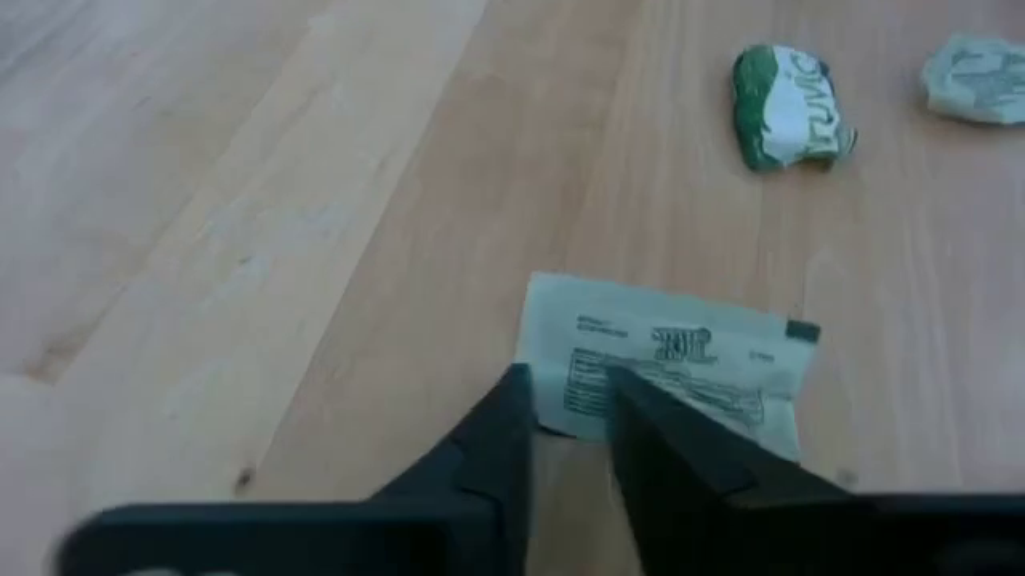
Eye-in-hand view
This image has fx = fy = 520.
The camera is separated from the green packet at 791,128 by 12.9 cm.
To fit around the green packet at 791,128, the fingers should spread 2.6 cm.
